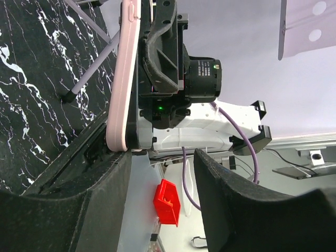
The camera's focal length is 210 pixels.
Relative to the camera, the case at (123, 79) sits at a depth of 12.4 cm.
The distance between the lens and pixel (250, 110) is 43.5 cm.
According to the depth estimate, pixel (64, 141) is 42.3 cm from the camera.
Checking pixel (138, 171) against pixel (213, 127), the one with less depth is pixel (213, 127).
